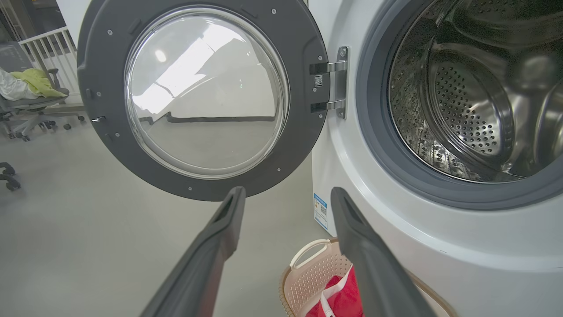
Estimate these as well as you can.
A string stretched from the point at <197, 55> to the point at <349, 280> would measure 21 inches.
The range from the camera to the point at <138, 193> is 42 inches.
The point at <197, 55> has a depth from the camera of 14 inches.
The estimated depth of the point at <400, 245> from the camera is 17 inches.
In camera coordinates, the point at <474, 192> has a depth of 11 inches.
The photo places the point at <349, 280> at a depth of 18 inches.
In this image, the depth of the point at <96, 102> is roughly 15 inches.
